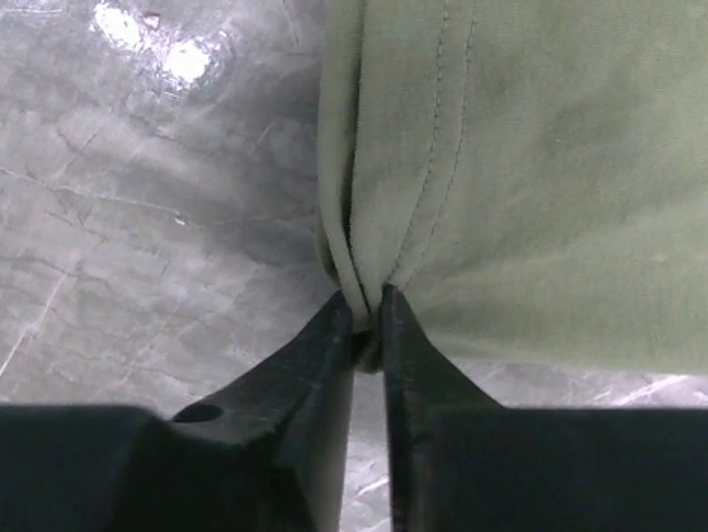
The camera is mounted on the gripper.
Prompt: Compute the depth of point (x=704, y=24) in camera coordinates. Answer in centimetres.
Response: 12.0cm.

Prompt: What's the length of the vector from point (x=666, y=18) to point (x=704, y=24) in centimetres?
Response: It comes to 0.9cm.

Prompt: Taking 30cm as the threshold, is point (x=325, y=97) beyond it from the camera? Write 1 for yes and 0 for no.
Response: 0

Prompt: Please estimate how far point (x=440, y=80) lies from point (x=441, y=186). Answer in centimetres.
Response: That's roughly 2.4cm.

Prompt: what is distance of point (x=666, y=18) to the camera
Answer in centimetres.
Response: Its depth is about 11.9cm.

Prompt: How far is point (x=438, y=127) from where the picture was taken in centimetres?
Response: Roughly 13.1cm.

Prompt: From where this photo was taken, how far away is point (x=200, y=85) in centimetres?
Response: Approximately 12.8cm.

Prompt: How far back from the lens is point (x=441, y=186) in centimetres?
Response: Approximately 13.6cm.

